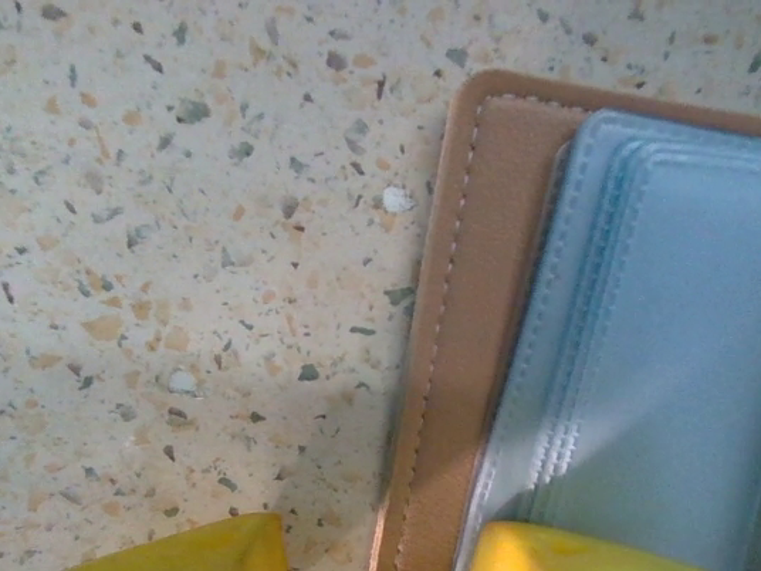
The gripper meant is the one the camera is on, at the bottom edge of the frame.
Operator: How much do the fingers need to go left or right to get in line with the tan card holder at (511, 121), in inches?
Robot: right: 0.6 inches
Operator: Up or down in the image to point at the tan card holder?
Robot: up
